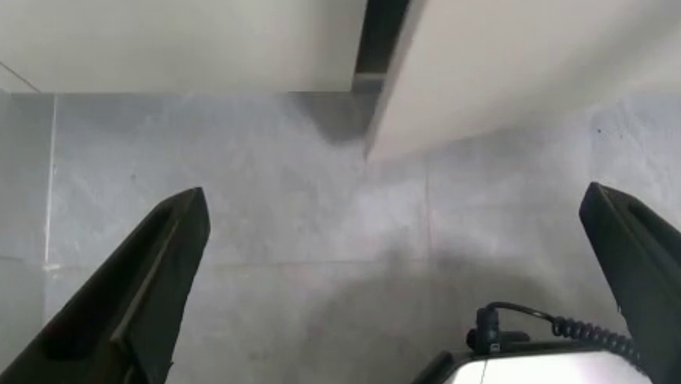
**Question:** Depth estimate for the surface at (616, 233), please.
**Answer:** 120 mm

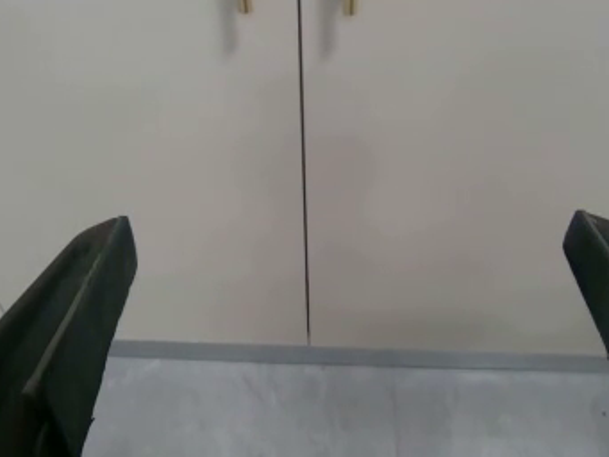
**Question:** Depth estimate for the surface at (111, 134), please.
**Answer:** 568 mm

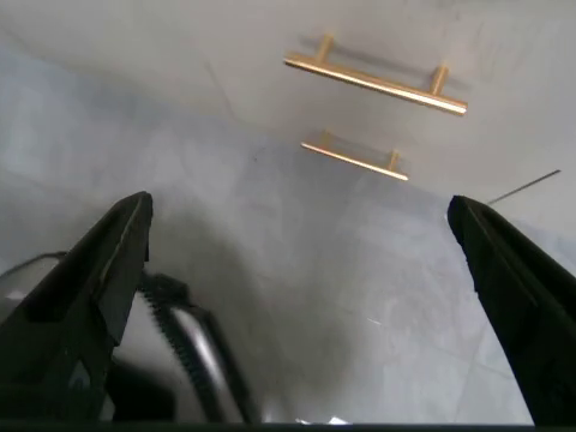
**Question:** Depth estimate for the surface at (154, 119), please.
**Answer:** 811 mm

